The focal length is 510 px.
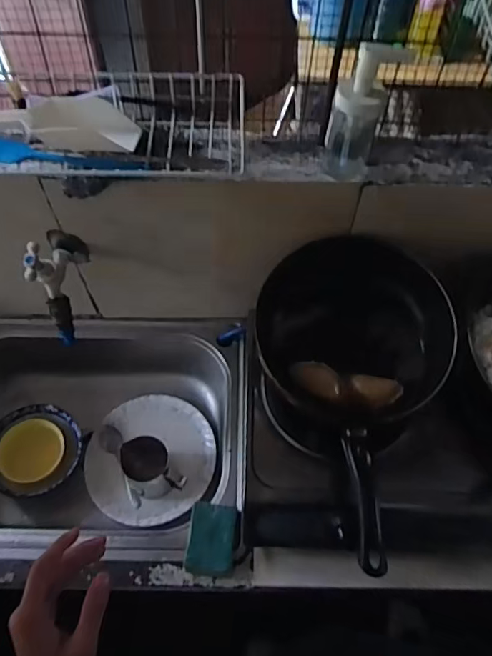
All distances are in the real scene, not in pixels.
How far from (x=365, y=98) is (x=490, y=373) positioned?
0.404 metres

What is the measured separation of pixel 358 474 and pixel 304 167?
0.415 m

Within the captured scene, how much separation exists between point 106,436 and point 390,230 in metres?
0.642

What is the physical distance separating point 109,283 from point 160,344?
16.7cm

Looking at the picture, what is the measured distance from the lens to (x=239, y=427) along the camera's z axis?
86.0 centimetres

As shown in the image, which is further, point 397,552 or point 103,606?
point 397,552

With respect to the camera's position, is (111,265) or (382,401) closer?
(382,401)

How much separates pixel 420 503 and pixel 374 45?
25.42 inches

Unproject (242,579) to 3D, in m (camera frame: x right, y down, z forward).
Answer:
(-0.005, 0.373, 0.749)

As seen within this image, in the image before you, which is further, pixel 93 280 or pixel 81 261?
pixel 93 280

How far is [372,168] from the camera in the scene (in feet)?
2.263

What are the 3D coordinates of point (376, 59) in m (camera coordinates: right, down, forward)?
(0.147, -0.303, 0.571)

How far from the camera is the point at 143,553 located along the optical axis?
76.5 cm

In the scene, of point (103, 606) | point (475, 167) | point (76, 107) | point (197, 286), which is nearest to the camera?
point (103, 606)

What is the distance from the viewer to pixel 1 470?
900 mm

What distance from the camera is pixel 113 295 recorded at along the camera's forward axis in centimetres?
94.1

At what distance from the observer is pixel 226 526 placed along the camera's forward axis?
29.97 inches

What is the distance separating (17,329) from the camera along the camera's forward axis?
98.9 cm

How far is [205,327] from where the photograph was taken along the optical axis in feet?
3.358

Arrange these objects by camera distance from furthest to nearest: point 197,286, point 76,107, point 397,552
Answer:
point 197,286, point 397,552, point 76,107

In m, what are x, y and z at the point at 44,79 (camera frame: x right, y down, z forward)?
(-0.253, -0.313, 0.637)

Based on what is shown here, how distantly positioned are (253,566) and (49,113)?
0.669 metres

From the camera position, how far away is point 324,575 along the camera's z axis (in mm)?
746
